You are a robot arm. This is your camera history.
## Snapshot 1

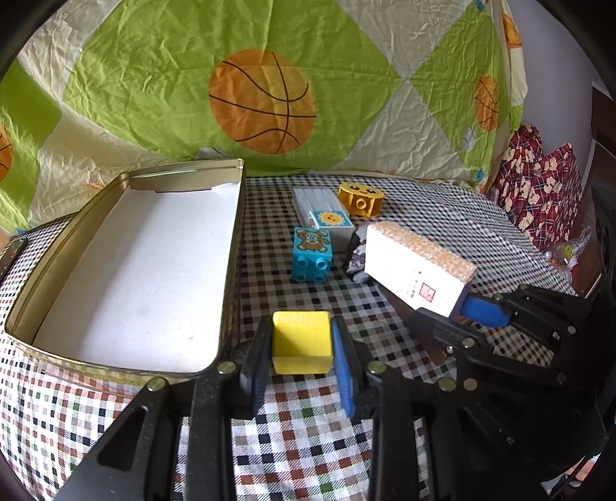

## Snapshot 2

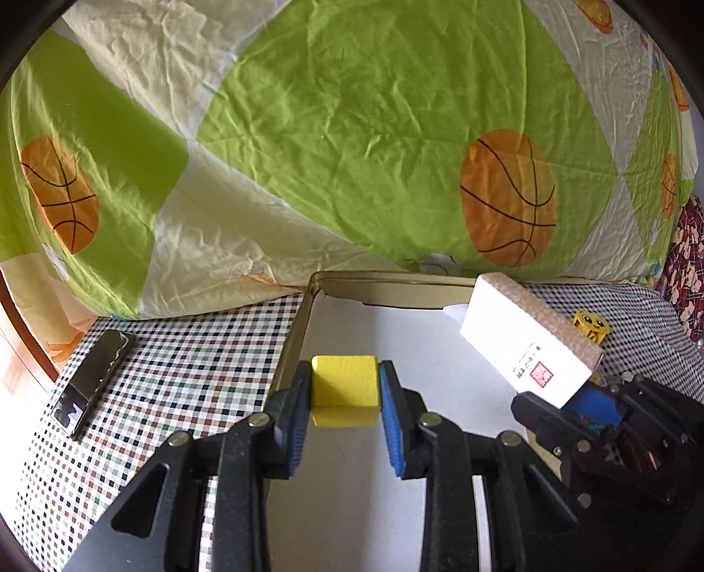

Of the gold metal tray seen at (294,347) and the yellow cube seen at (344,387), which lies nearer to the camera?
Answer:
the yellow cube
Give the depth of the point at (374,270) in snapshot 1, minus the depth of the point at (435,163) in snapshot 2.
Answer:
-1.5 inches
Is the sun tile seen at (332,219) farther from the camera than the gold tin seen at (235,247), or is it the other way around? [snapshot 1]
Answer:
the sun tile
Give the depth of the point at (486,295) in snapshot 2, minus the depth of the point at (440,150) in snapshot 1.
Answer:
-11.1 inches
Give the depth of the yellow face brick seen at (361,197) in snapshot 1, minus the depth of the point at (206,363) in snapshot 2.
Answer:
2.2 inches
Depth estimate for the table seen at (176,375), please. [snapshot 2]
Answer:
around 8.8 inches
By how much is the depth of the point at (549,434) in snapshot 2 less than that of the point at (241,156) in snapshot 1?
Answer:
9.0 inches
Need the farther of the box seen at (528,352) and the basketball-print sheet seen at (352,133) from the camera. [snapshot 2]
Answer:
the basketball-print sheet
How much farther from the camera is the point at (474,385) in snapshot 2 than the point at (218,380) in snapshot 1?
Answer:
5.4 inches
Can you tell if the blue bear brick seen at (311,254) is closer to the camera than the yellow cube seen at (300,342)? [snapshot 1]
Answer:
nope
